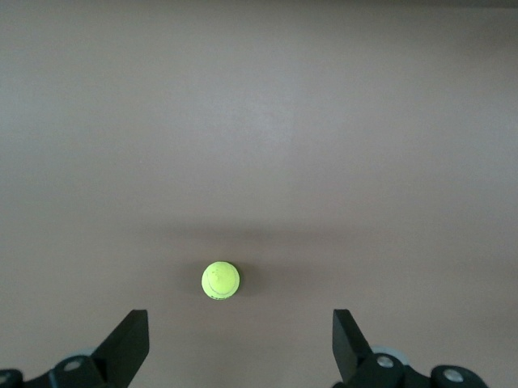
<question>How far laterally do the gripper fingers have to travel to be aligned with the ball seen at (220, 279)?
A. right by 2 inches B. left by 2 inches</question>
<answer>B</answer>
<question>How much farther forward along the approach axis is the ball seen at (220, 279) than the fingertips?
A. 14 inches B. 9 inches</question>
<answer>A</answer>
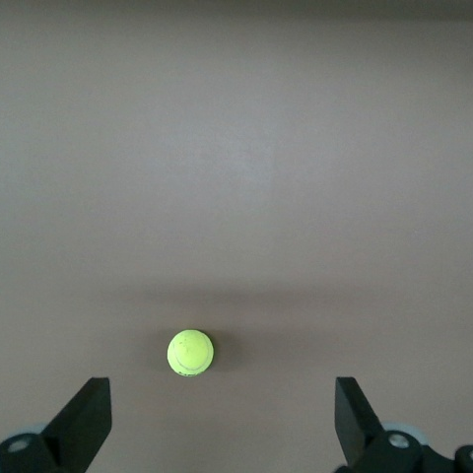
<question>How far laterally do the gripper fingers have to travel to be aligned with the ball seen at (189, 354)?
A. right by 3 inches B. left by 3 inches</question>
<answer>B</answer>
<question>How much farther forward along the approach axis is the ball seen at (189, 354) than the fingertips?
A. 30 inches B. 14 inches</question>
<answer>B</answer>
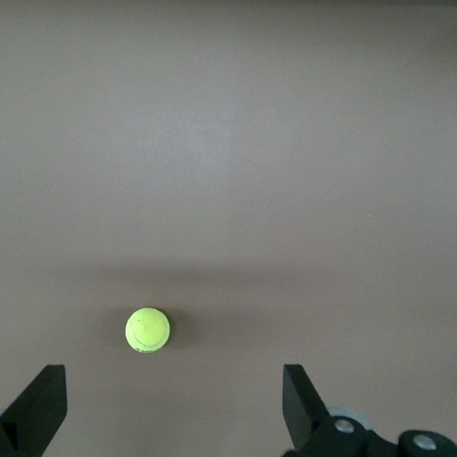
<question>How much farther forward along the approach axis is the ball seen at (149, 327) than the fingertips?
A. 3 inches B. 7 inches C. 14 inches D. 30 inches</question>
<answer>C</answer>
